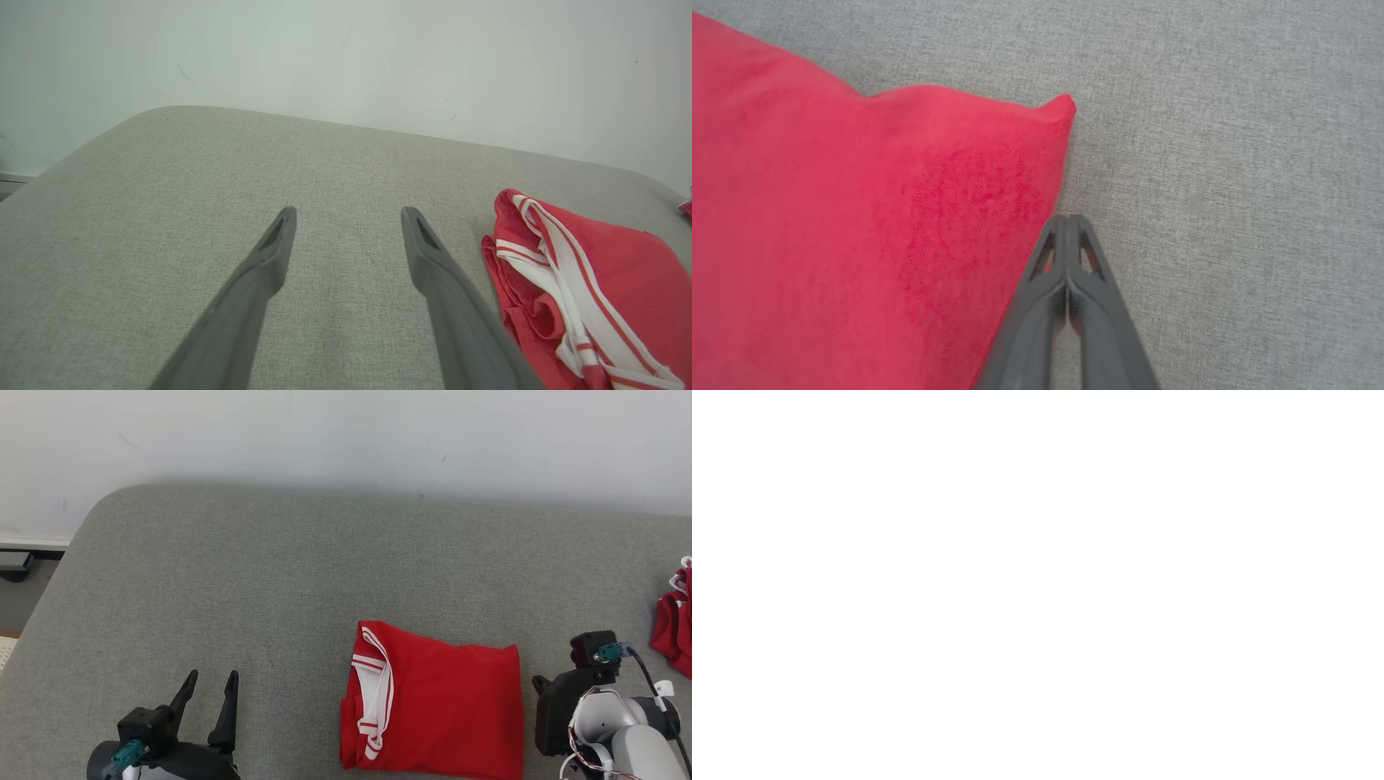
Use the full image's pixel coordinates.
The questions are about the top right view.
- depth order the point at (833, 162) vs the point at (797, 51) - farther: the point at (797, 51)
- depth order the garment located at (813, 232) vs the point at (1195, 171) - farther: the point at (1195, 171)
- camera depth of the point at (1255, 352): 0.137 metres
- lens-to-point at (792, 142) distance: 0.132 metres
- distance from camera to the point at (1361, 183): 0.143 metres
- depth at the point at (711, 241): 0.135 metres
